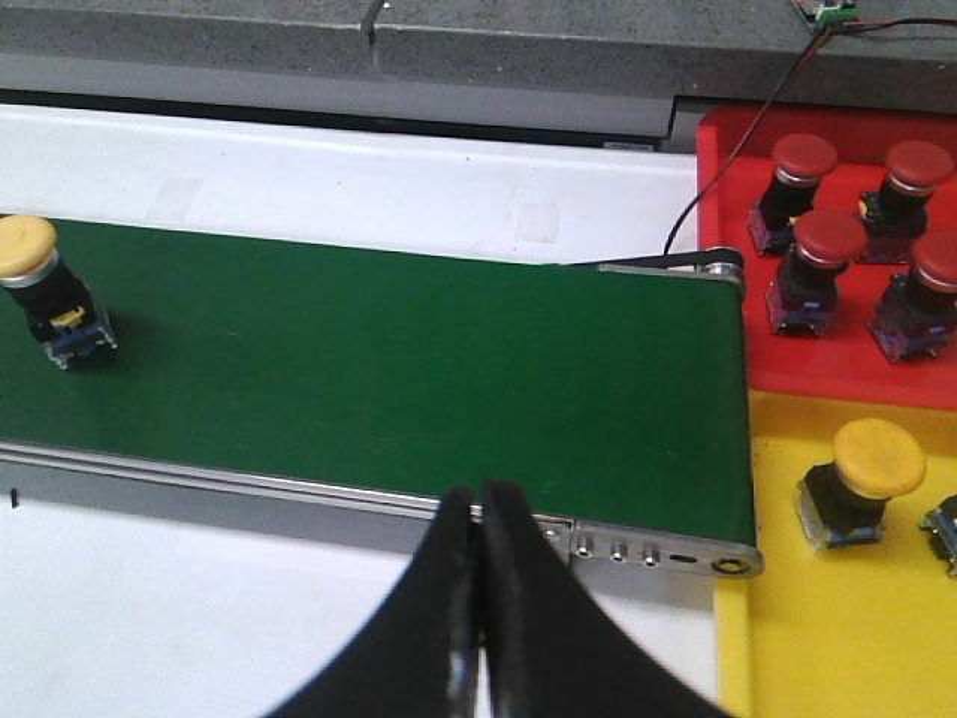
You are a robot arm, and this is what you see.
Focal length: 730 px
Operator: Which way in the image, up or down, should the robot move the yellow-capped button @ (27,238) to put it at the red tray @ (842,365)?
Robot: Down
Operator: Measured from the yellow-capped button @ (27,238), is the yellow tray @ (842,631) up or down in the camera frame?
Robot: Down
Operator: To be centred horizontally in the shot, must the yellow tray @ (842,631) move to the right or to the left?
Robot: Left
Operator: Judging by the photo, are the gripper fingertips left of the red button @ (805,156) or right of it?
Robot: Left
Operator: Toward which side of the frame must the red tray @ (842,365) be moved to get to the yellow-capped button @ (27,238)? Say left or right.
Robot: Left
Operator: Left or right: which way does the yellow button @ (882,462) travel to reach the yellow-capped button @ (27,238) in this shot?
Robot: Left
